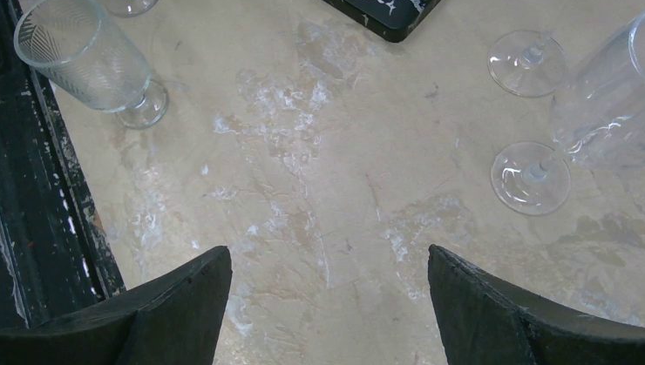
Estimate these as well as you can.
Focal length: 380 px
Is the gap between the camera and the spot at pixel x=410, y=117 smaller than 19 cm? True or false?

False.

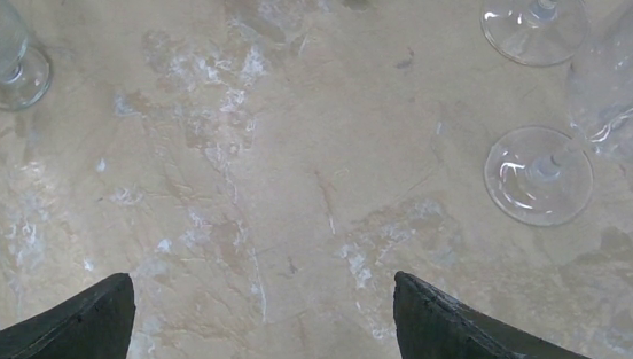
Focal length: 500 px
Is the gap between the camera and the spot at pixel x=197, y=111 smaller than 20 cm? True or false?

False.

